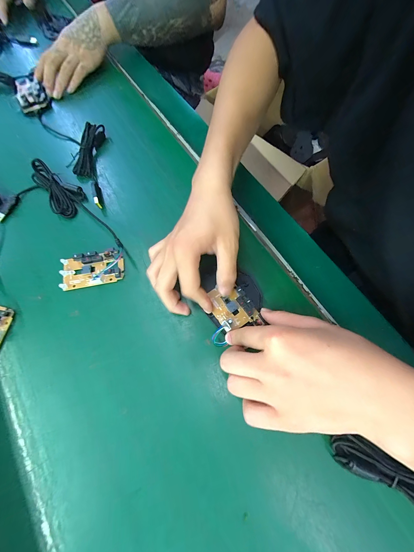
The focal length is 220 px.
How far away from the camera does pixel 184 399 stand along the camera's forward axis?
10.58 inches

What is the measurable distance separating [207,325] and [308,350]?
15.8cm

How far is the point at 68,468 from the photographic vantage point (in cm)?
22.6

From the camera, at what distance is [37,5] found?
20.82 inches

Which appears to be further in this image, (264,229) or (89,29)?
(89,29)

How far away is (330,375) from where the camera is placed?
6.17 inches

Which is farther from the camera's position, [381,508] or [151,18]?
[151,18]

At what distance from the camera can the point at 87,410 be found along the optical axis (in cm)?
25.1

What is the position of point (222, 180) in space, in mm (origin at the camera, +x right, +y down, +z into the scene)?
(16, -100, 228)

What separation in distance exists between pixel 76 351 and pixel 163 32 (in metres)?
0.610

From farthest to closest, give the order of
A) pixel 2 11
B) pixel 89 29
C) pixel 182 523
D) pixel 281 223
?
pixel 2 11, pixel 89 29, pixel 281 223, pixel 182 523

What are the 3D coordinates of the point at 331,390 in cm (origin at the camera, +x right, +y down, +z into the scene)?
(8.9, 8.1, 15.6)

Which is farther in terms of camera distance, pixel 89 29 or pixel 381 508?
pixel 89 29

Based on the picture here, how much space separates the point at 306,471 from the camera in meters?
0.217

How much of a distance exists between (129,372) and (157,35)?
2.034 ft

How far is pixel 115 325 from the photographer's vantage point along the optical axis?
28.6 centimetres

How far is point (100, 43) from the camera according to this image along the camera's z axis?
422 mm

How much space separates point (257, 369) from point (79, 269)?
25.8cm

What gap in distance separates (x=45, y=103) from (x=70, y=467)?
57.5 centimetres

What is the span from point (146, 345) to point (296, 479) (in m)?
0.213

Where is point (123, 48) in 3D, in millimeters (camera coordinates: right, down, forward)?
(-169, -462, 446)

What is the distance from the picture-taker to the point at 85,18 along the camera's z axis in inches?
15.59

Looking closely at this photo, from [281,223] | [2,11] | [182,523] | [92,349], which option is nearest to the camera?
[182,523]
